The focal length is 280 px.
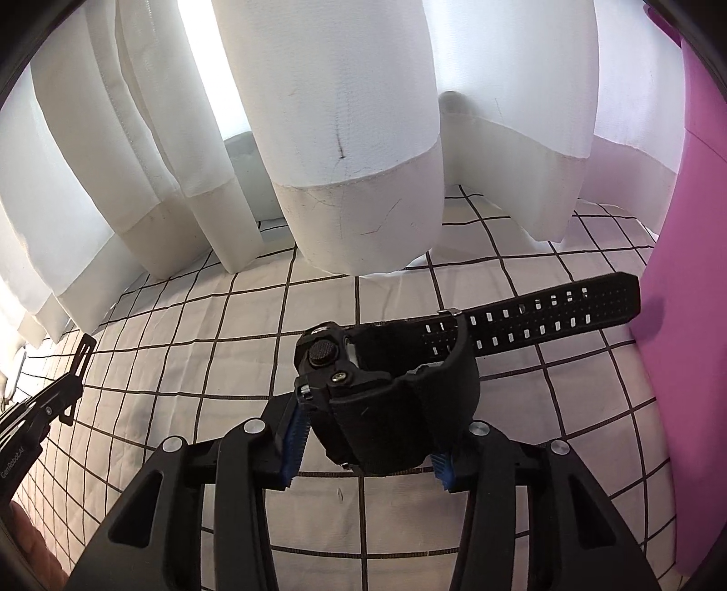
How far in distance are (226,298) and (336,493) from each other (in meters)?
0.256

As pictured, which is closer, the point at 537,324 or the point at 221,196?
the point at 537,324

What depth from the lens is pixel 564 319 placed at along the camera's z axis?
4.28 inches

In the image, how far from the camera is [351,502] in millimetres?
156

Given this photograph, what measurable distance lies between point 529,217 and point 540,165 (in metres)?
0.070

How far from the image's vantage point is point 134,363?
274 millimetres

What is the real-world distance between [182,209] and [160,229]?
0.049 meters

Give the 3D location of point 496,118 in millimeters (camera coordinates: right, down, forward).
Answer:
(155, -225, 247)

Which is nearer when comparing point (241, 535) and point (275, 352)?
point (241, 535)

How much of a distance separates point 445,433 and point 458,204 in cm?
34.5

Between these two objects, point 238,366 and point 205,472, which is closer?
point 205,472

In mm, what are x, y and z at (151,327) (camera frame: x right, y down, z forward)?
(-306, 26, 313)

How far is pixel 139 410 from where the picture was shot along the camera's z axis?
0.227 m

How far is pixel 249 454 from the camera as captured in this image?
0.219 feet

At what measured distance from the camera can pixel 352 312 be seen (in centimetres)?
26.8

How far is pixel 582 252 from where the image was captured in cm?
25.7

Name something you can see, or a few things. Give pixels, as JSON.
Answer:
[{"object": "chunky black watch", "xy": [364, 373]}, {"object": "pink box", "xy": [682, 273]}]

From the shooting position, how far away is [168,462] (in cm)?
5.7
